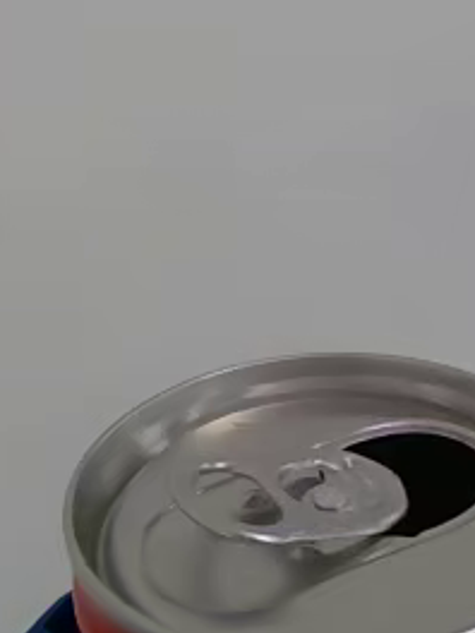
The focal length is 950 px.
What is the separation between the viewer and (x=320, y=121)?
0.394 meters

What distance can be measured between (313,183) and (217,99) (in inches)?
3.33

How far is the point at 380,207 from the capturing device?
467mm

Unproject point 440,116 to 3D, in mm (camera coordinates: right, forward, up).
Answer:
(105, 478, 105)

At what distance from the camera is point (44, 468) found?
13.60 inches

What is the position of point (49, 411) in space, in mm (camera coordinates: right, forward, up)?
(-64, 335, -32)

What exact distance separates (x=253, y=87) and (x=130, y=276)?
0.276 feet

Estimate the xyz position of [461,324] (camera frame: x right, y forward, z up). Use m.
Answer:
(0.151, 0.625, -0.006)

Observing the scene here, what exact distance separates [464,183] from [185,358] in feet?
0.770

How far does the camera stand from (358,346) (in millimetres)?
512

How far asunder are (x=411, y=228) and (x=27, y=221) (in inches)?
10.44

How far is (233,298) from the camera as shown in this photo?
39.7 centimetres

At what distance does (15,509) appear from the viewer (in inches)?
13.45

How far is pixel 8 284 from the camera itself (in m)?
0.297

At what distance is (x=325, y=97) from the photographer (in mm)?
390

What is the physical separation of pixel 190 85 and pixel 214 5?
1.10 inches

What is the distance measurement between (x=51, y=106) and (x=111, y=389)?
0.117m

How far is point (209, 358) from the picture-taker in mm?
399
